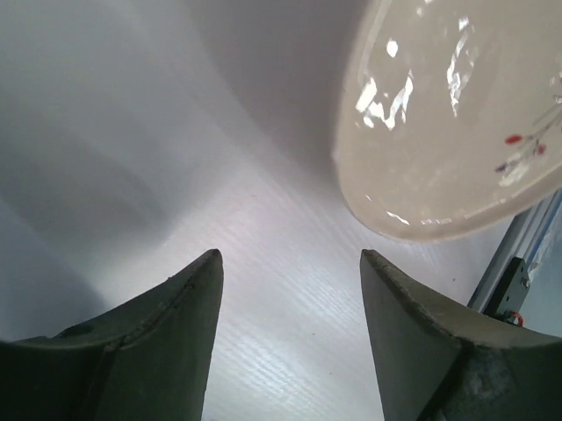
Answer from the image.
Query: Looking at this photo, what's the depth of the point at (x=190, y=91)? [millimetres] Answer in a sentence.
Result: The distance from the camera to the point at (x=190, y=91) is 151 mm.
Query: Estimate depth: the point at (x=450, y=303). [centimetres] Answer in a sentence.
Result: In camera coordinates, the point at (x=450, y=303) has a depth of 8.9 cm.
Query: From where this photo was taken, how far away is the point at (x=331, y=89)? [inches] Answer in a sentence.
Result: The point at (x=331, y=89) appears at a camera distance of 7.6 in.
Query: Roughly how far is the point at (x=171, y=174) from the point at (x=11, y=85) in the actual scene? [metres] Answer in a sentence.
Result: Between the point at (x=171, y=174) and the point at (x=11, y=85), the distance is 0.058 m.
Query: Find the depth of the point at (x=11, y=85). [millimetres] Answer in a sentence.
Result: Looking through the camera, the point at (x=11, y=85) is about 117 mm away.
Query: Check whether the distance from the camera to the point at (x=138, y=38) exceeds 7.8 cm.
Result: yep
